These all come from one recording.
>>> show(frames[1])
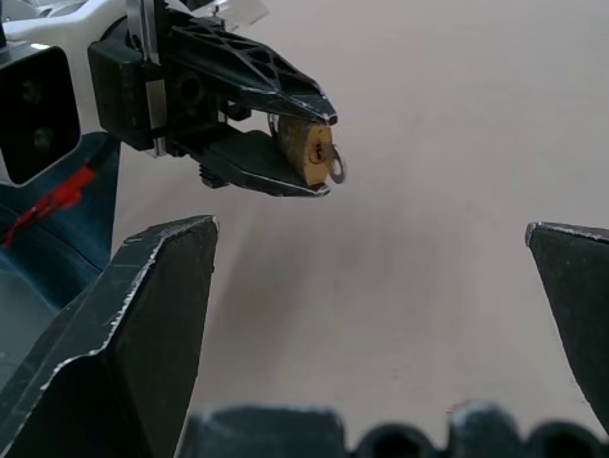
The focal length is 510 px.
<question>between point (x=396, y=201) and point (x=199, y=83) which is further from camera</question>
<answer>Point (x=396, y=201), it's more distant.</answer>
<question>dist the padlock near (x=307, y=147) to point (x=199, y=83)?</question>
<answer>~5.0 cm</answer>
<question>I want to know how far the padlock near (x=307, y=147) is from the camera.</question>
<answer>It's 17.9 cm away.</answer>
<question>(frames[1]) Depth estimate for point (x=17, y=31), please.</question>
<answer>Roughly 18.0 cm.</answer>
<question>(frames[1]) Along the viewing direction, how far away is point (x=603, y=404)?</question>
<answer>It's roughly 7.5 cm from the lens.</answer>
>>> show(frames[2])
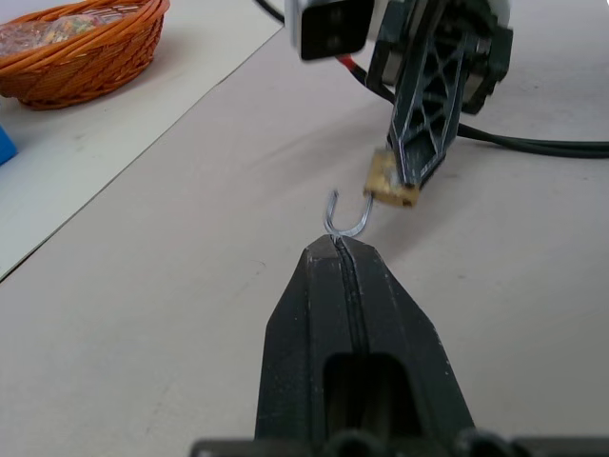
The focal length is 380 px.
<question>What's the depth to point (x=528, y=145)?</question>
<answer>I'd estimate 24.1 cm.</answer>
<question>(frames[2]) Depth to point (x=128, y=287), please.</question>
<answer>The camera is 23.0 cm from point (x=128, y=287).</answer>
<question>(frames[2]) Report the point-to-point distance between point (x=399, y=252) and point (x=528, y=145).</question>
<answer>Around 11.9 cm.</answer>
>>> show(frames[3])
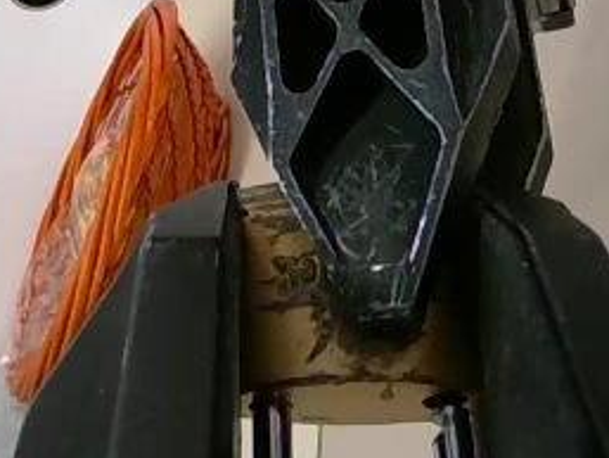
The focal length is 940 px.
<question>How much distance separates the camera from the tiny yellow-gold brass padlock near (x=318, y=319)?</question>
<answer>Approximately 8.5 cm.</answer>
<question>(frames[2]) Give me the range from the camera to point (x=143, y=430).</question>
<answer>Estimated at 16.8 cm.</answer>
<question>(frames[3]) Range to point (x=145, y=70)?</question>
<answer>I'd estimate 53.3 cm.</answer>
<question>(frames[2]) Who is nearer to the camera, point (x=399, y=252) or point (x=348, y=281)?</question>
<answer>Point (x=348, y=281) is closer to the camera.</answer>
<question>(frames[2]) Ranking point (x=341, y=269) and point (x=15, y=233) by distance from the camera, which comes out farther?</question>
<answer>That would be point (x=15, y=233).</answer>
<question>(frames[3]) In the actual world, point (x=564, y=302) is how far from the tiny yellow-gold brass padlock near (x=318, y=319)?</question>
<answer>About 2.3 cm.</answer>
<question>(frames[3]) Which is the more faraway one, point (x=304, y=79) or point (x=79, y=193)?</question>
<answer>Point (x=79, y=193) is the farther one.</answer>
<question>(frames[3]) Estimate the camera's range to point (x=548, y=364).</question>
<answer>About 6.9 cm.</answer>
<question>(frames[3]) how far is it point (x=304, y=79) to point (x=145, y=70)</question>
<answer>The distance is about 45.8 cm.</answer>
